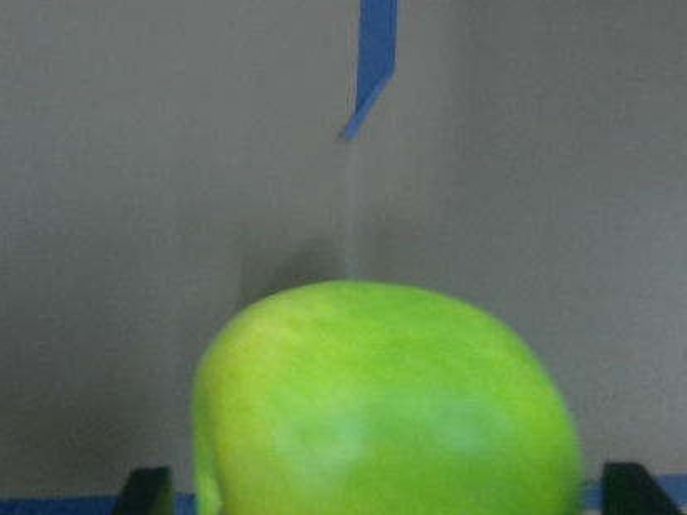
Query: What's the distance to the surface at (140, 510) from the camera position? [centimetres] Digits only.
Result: 13.3
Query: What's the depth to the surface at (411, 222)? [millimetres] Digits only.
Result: 206
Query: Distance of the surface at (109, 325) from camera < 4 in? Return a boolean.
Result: False
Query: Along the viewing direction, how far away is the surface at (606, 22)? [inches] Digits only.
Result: 8.1
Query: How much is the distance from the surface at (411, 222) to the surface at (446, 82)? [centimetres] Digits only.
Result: 3.8
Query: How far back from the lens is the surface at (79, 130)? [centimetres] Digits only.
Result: 18.6
